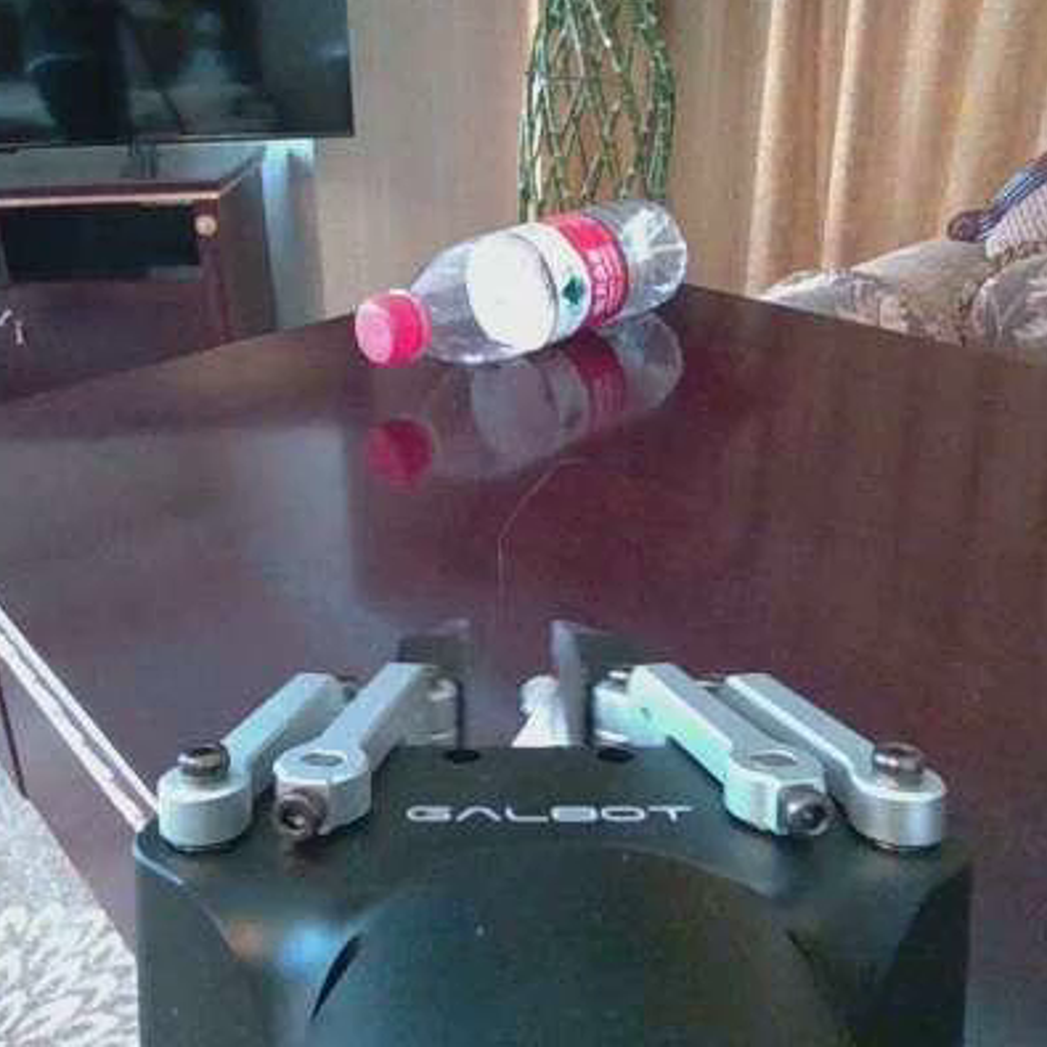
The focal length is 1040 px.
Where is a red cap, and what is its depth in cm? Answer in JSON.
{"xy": [396, 330], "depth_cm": 46.7}
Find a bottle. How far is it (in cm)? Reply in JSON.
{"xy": [507, 292], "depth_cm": 51.1}
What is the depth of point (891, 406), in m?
0.459
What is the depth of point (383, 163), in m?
2.703
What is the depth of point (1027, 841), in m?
0.231
